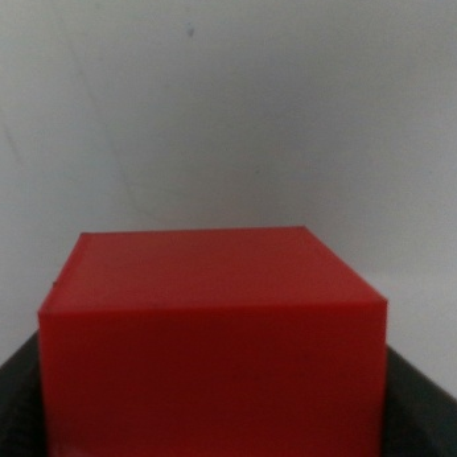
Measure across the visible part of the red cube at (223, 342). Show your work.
Actual span ~ 5.1 cm
Edge pixels: (40, 342), (385, 342)
Span in the image = 385 - 40 = 345 px
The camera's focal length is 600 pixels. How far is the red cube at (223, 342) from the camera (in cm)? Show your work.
Distance = focal length * actual span / span in the image = 600 * 5.1 / 345 = 8.9 cm
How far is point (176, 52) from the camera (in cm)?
16.4
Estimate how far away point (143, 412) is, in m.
0.090
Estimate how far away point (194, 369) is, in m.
0.089
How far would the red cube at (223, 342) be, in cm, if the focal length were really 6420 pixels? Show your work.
Distance = focal length * actual span / span in the image = 6420 * 5.1 / 345 = 94.9 cm
